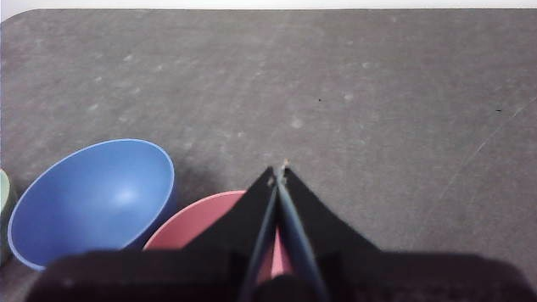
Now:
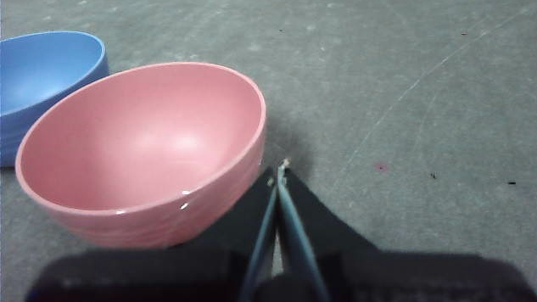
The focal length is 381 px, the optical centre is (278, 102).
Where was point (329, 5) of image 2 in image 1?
[364, 65]
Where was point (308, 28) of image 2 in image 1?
[346, 97]
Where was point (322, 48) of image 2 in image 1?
[362, 126]
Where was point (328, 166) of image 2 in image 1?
hidden
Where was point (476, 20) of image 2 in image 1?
[511, 91]
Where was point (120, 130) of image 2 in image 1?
hidden
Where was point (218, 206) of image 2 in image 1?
out of view
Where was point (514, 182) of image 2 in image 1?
out of view
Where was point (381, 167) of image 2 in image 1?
hidden
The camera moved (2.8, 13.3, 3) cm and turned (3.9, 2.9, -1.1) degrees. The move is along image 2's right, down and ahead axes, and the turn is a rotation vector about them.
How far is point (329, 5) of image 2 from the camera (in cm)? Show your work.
In image 1: (364, 65)
Lens distortion: small
With the camera's turn undone = (364, 65) rotated by (-3.9, -2.9, 1.1) degrees = (344, 93)
Shift in y = 93 − 5 = 88 px
Pixels from centre = 93 − 102 = -9 px
Depth = (focal length × move down − pixels from centre × move ahead) / shift = (381 × 13.3 − (-9) × 3) / 88 = (5067.3 − (-27)) / 88 = 5094.3 / 88 = 57.9 cm
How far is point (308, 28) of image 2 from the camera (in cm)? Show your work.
In image 1: (346, 97)
Lens distortion: small
With the camera's turn undone = (346, 97) rotated by (-3.9, -2.9, 1.1) degrees = (326, 124)
Shift in y = 124 − 28 = 96 px
Pixels from centre = 124 − 102 = 22 px
Depth = (focal length × move down − pixels from centre × move ahead) / shift = (381 × 13.3 − 22 × 3) / 96 = (5067.3 − 66) / 96 = 5001.3 / 96 = 52.1 cm
